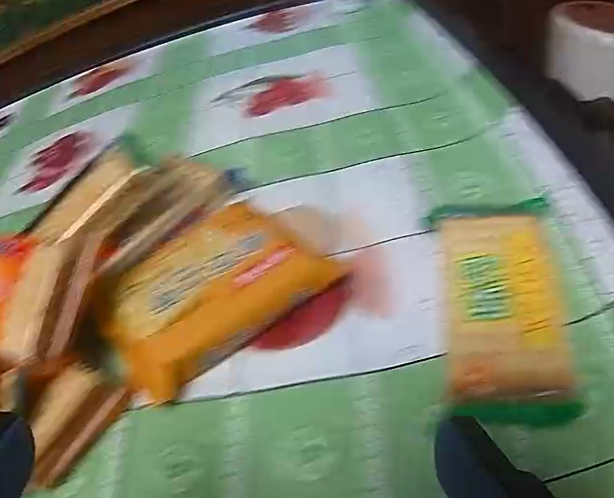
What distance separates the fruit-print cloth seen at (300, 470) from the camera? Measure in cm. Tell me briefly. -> Roughly 15.9 cm.
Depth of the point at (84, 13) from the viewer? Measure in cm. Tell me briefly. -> Close to 107.2 cm.
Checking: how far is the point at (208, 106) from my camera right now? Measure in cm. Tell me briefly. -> I'd estimate 38.5 cm.
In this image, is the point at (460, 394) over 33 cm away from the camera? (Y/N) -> N
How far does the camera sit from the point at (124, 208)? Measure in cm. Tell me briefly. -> Roughly 23.0 cm.
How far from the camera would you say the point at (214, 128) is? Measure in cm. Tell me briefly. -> Roughly 35.5 cm from the viewpoint.
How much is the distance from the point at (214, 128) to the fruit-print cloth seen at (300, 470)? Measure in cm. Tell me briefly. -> I get 26.4 cm.
